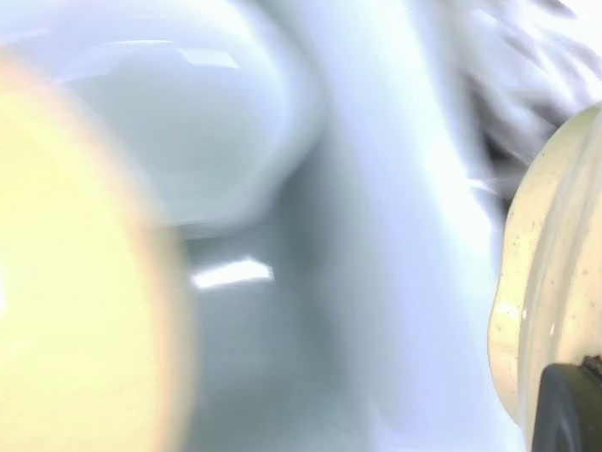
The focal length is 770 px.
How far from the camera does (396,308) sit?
0.34 m

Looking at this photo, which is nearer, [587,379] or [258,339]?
[587,379]

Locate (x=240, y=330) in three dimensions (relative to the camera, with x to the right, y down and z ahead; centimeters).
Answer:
(-3.3, 5.7, 42.2)

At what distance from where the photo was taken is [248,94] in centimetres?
38.0

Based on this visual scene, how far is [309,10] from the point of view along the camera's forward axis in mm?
353

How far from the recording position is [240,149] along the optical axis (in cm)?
37.4

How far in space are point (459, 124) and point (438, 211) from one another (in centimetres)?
10.7

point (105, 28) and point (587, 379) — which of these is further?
point (105, 28)

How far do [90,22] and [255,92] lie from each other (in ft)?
0.27

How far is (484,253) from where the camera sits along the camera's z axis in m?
0.32

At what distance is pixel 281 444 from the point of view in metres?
0.41

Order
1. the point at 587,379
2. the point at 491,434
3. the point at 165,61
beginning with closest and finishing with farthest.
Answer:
the point at 587,379 < the point at 491,434 < the point at 165,61

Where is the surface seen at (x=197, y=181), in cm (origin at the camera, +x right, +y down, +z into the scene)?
(-4.9, -2.1, 36.6)

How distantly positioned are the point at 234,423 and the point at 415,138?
186 millimetres

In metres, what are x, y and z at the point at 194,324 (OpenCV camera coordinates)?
(-0.057, 0.053, 0.416)

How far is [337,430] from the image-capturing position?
0.42 metres

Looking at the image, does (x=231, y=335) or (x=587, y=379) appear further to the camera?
(x=231, y=335)

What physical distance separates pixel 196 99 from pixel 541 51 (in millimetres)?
206

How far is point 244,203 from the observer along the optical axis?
1.247 ft

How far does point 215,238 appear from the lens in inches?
16.95

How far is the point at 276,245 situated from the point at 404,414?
12.9 centimetres

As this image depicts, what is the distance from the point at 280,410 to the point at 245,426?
0.068ft

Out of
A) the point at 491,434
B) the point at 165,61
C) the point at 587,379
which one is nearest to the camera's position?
the point at 587,379
